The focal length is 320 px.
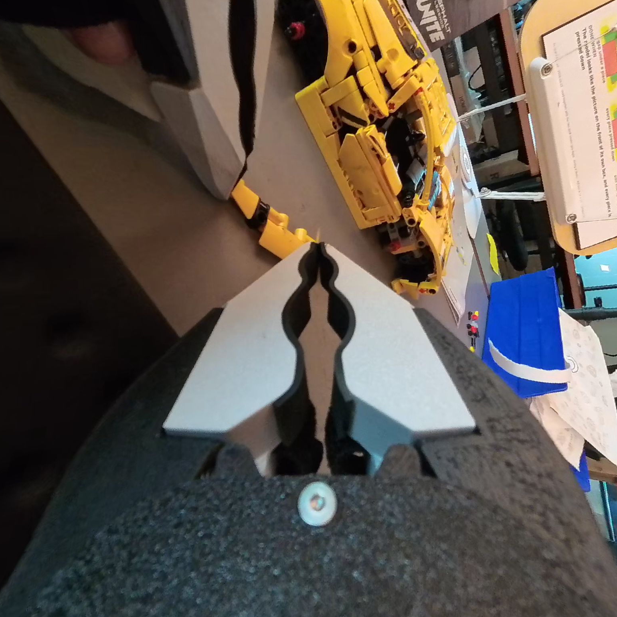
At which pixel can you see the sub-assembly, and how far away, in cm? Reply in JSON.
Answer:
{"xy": [271, 225], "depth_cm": 15.9}

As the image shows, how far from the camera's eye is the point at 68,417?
86 mm

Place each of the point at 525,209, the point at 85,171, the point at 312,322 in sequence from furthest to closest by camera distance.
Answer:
the point at 525,209 → the point at 312,322 → the point at 85,171

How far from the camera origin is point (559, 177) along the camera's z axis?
0.39 metres

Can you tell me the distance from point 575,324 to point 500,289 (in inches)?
5.47

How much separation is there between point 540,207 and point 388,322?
2211mm

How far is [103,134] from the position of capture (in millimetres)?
113

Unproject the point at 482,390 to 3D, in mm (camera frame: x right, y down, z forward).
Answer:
(39, 18, 72)

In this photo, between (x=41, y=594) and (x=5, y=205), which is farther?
(x=5, y=205)

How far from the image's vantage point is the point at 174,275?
0.426 feet

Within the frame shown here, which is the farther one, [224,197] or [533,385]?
[533,385]

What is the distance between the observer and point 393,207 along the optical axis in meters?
0.22

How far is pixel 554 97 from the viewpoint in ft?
1.15

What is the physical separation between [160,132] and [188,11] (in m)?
0.07

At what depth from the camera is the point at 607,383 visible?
52.3 centimetres

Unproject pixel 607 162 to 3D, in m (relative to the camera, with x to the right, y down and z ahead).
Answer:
(0.391, -0.191, 0.386)

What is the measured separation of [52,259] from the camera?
0.09m

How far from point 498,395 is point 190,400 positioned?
2.64 inches
